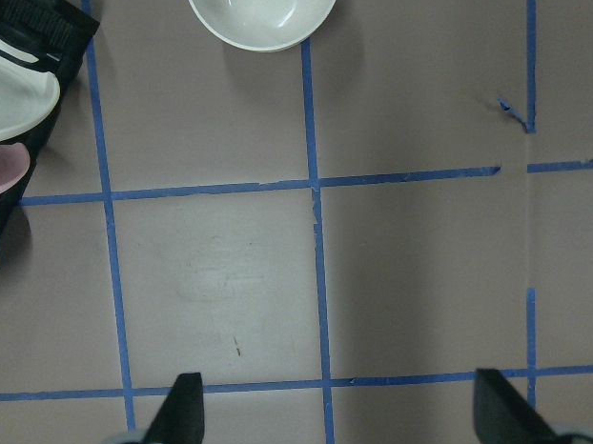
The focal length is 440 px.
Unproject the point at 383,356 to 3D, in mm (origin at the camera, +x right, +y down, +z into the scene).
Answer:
(103, 160, 522)

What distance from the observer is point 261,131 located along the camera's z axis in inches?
19.62

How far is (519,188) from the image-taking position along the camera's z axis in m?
0.493

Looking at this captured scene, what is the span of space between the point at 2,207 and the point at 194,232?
8.52 inches

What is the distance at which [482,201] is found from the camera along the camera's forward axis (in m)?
0.496

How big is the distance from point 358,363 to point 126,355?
0.279 metres

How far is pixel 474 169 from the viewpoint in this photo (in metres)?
0.493

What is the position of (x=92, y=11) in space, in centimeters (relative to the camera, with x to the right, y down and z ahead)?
(-22.6, -23.3, 49.1)

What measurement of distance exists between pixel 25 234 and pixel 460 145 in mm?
512

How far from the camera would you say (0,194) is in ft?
1.626

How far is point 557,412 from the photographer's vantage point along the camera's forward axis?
1.710 ft

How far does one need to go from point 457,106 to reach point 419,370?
12.10 inches

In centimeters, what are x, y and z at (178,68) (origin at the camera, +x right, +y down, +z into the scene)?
(-13.1, -17.2, 49.4)

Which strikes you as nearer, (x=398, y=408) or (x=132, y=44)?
(x=132, y=44)

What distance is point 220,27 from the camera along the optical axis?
44.2 centimetres

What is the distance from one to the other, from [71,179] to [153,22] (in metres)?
0.201

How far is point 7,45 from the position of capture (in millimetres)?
478

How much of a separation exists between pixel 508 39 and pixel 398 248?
25.6cm

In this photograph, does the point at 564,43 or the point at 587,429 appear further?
the point at 587,429

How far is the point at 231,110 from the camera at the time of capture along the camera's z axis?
1.630 feet

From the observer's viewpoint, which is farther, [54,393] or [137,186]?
[54,393]
